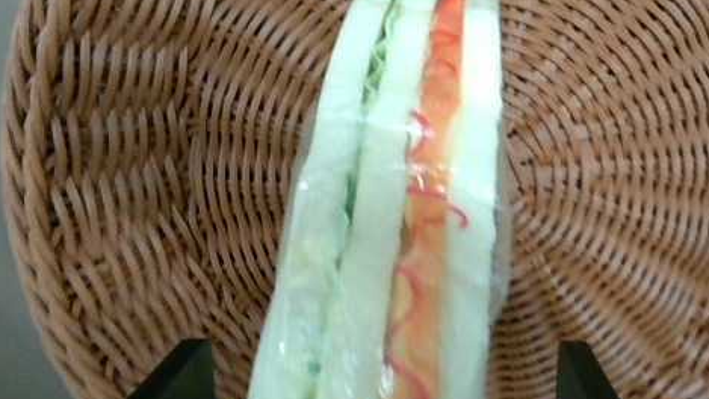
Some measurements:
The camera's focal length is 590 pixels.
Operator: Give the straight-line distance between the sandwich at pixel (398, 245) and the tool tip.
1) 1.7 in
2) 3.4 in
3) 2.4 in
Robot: 1
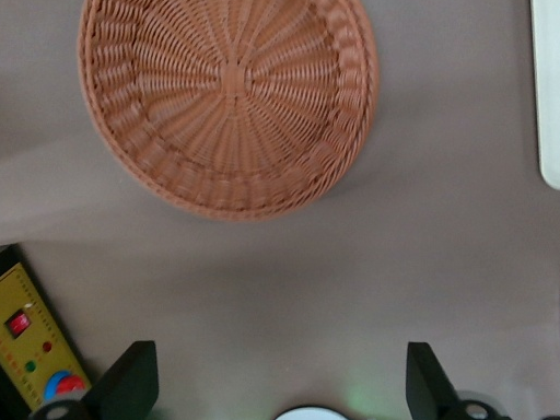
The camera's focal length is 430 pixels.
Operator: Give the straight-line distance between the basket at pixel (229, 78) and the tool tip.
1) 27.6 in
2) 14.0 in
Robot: 2
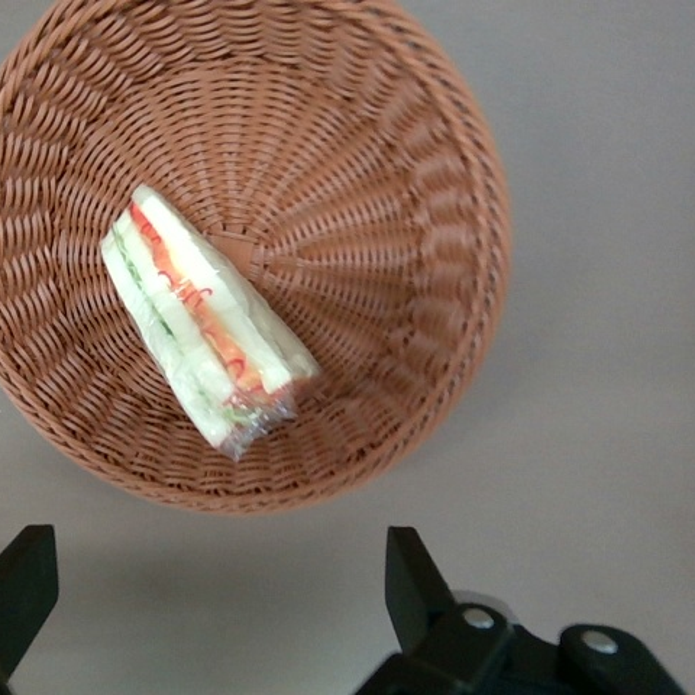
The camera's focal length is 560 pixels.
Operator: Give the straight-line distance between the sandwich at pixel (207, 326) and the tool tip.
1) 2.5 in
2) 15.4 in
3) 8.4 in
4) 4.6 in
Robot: 4
